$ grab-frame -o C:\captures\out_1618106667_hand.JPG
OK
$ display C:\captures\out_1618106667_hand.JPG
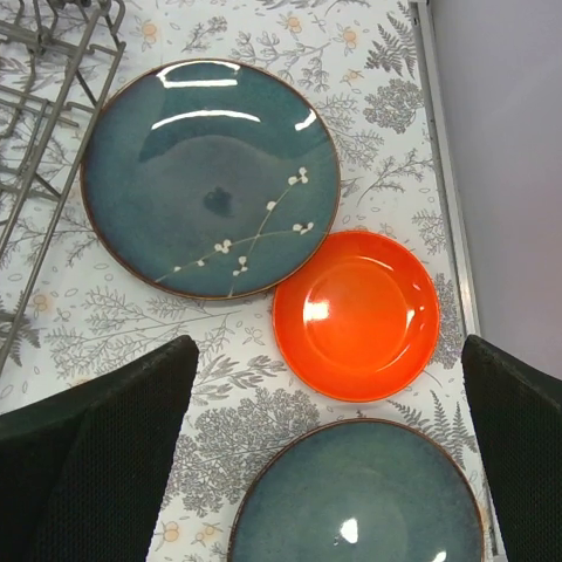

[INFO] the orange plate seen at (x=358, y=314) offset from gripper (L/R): Right: 0.9 in
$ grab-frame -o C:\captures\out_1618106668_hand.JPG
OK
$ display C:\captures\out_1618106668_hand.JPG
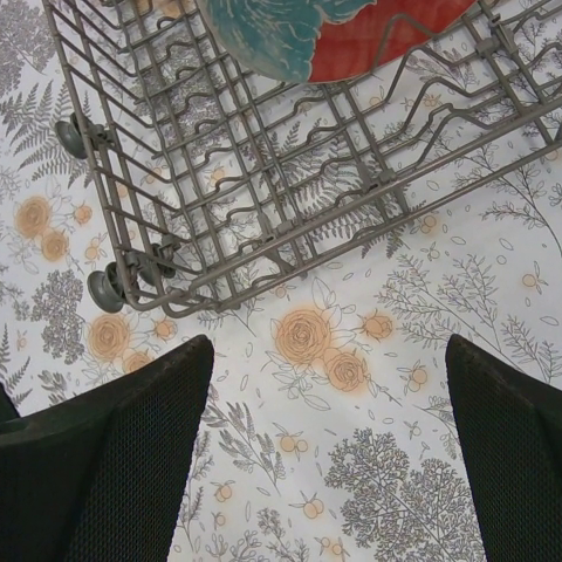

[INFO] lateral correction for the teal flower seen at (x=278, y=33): Left
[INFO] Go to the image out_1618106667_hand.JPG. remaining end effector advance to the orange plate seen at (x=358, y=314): 6.6 in
